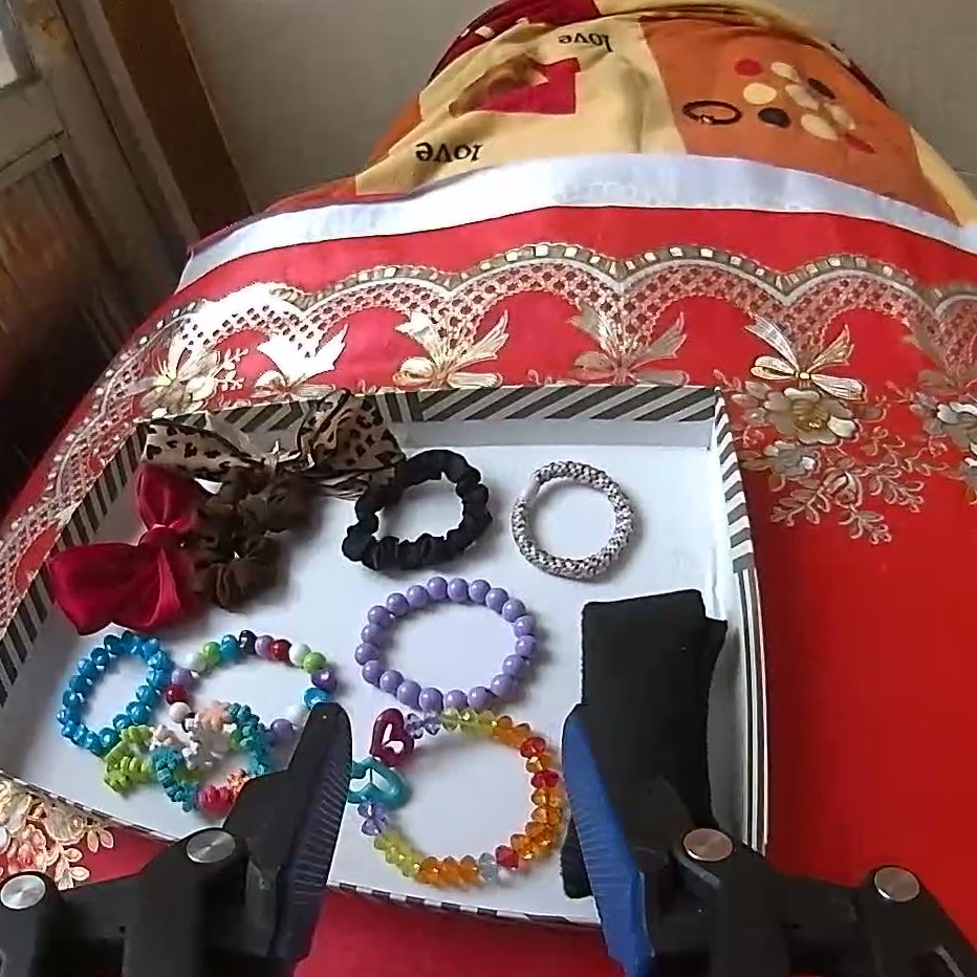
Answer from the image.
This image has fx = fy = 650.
**Someone directly behind the camera, looking where it looks, wants to face the striped tray located at (664, 442). Should they turn left or right?**
Right

**Suppose the left side of the image were blacked out. Would the part of the red patterned cloth located at (932, 669) be hidden?**
No

